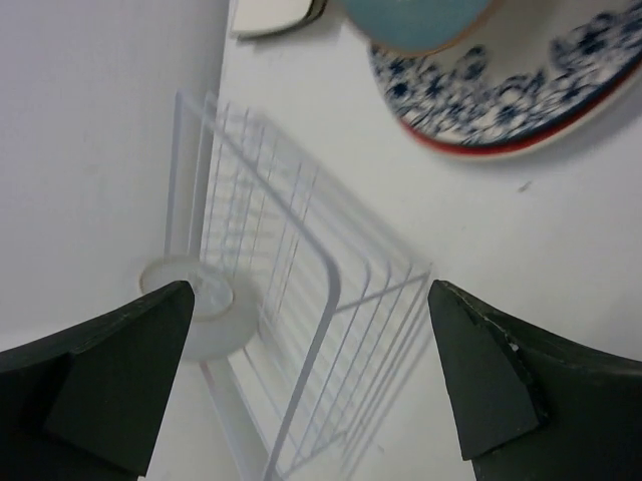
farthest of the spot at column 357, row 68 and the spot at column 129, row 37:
The spot at column 129, row 37.
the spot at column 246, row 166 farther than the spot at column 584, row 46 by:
40.4 cm.
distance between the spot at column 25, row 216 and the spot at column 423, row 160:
73.8 cm.
